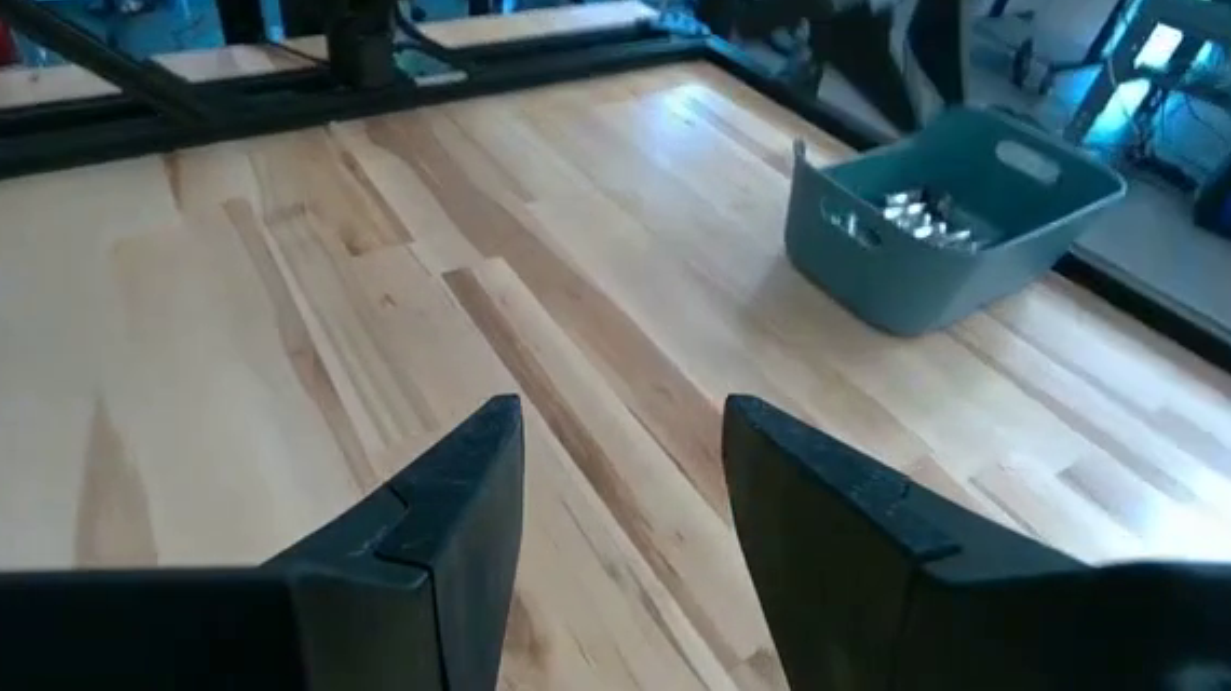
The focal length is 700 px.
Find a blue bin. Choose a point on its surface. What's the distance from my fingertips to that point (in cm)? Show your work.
Where the fingertips would meet: pixel (636, 425), depth ≈ 10.9 cm
Blue bin: pixel (1022, 182), depth ≈ 50.8 cm
Forward = object depth − fingertip depth = 50.8 − 10.9 = 39.9 cm
Right of the fingertips ≈ 32.1 cm
Down from the fingertips ≈ -10.8 cm
Straight-line distance = √(forward² + right² + down²) = √(39.9² + 32.1² + (-10.8)²) = 52.3 cm
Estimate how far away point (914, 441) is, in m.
0.379
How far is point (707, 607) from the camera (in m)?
0.295
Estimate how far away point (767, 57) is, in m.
0.744
